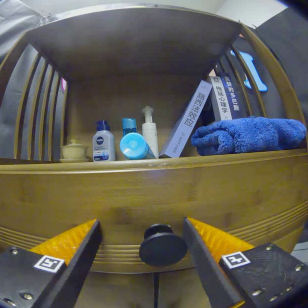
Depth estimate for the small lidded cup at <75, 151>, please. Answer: 44.7 cm
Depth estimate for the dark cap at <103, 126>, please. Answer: 47.1 cm
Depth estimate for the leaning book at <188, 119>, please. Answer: 40.4 cm
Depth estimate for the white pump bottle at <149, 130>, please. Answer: 51.0 cm
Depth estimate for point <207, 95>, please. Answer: 41.3 cm
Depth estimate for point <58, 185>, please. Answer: 15.1 cm
